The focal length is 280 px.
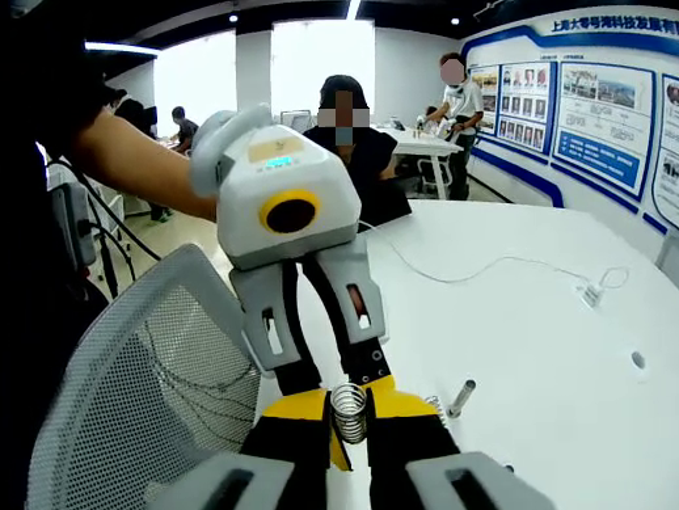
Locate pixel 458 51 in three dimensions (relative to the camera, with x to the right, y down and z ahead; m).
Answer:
(2.033, -3.596, 3.557)

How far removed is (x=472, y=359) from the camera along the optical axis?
31.1 cm

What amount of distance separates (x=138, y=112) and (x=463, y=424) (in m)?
5.08

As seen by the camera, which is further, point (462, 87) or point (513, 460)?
point (462, 87)

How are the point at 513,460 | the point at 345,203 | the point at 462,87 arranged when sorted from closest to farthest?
1. the point at 345,203
2. the point at 513,460
3. the point at 462,87

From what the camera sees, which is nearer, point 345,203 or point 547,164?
point 345,203

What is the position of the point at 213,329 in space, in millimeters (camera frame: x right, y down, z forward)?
(-155, 90, 305)

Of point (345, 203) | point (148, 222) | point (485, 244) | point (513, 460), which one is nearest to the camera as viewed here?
point (345, 203)

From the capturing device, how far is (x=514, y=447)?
0.20 metres

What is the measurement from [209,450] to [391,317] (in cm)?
30.1

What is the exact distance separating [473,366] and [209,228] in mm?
2736

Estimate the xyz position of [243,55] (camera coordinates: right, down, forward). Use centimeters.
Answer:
(-167.8, -339.4, 361.0)

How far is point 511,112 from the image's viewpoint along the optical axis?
2.68 m

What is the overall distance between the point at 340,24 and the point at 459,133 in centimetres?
315.3

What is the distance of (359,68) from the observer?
381.9cm

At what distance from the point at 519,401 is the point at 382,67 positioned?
191.72 inches

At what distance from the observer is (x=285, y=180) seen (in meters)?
0.11

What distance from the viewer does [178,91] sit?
12.315ft

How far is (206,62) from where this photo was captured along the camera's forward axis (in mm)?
3577

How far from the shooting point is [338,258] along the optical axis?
6.40 inches

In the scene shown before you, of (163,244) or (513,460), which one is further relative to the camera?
(163,244)

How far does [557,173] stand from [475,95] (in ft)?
3.89

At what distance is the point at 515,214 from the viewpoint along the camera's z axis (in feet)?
2.45
